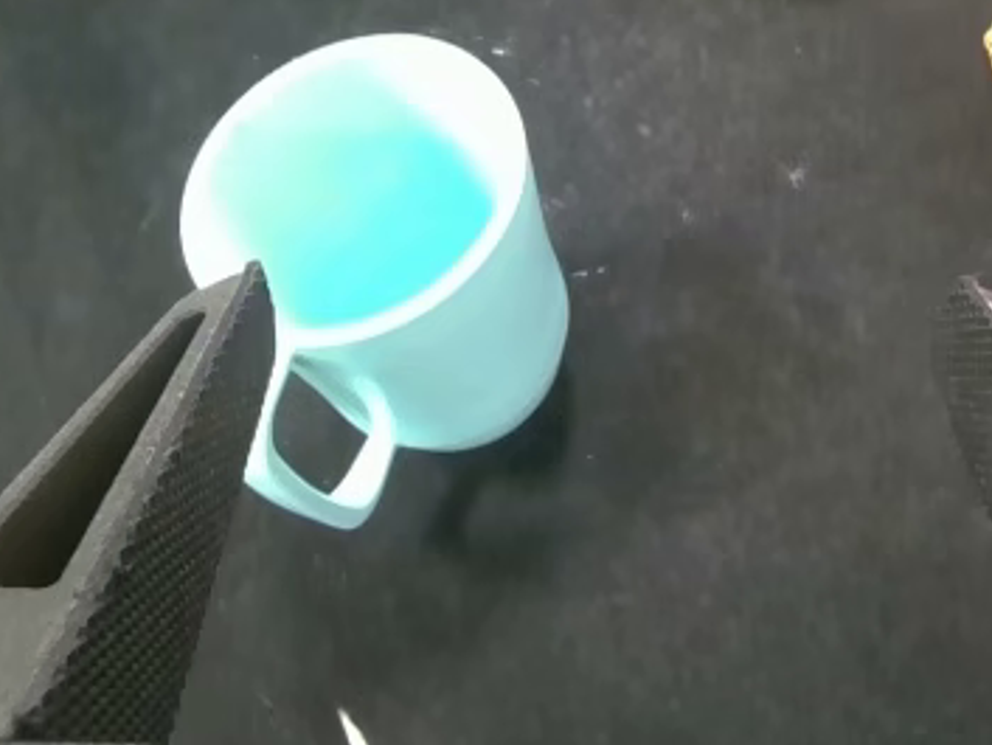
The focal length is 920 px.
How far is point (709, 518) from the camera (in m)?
0.247
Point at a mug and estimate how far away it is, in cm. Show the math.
Position in the image: (363, 181)
Edges: (316, 51), (423, 447)
Span in pixels = √((423 − 316)² + (447 − 51)²) = 410 px
Real span ≈ 10.4 cm
Depth = focal length × real span ÷ span in pixels = 920 × 10.4 ÷ 410 = 23.3 cm
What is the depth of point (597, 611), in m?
0.243
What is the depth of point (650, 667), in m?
0.234
